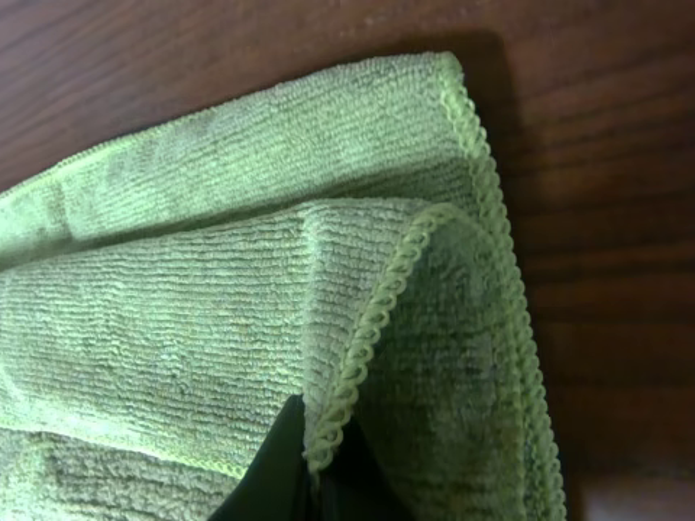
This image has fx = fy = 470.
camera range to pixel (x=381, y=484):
2.4 inches
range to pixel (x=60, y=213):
6.4 inches
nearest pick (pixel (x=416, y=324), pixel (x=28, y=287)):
pixel (x=416, y=324)
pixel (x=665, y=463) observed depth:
3.4 inches
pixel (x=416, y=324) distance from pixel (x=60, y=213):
5.5 inches
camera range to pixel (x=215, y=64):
5.3 inches
